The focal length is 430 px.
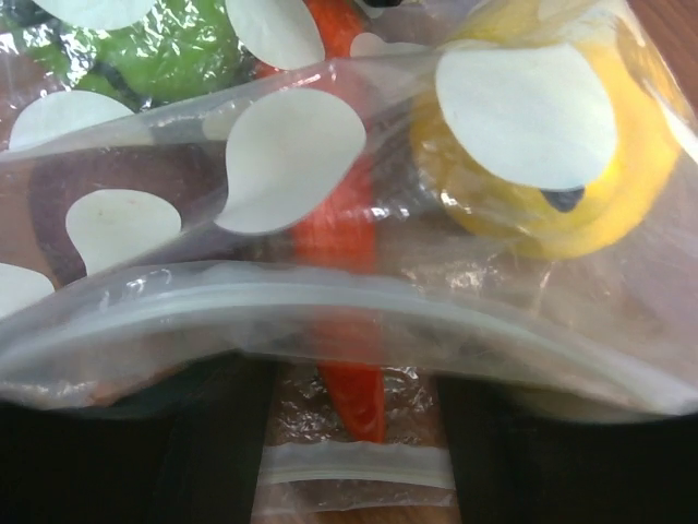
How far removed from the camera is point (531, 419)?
0.209 ft

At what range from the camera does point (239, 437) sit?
9.8 centimetres

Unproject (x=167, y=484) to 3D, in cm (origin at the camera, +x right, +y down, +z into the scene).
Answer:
(-2.8, 3.2, 6.3)

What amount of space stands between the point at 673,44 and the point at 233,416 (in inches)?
8.09

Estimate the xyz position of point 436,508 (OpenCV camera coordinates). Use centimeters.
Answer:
(2.8, 8.4, 15.0)

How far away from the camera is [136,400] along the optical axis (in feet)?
0.243

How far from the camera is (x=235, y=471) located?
0.313ft

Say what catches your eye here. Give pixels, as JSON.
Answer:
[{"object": "carrot", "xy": [347, 218]}]

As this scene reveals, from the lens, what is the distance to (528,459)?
6.4 centimetres

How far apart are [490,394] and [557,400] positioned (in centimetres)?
1.4

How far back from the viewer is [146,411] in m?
0.065

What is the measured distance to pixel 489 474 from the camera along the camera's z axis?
84mm

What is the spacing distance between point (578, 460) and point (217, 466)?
0.213 ft

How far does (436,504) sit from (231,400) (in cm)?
9.6

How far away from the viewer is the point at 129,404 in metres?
0.071
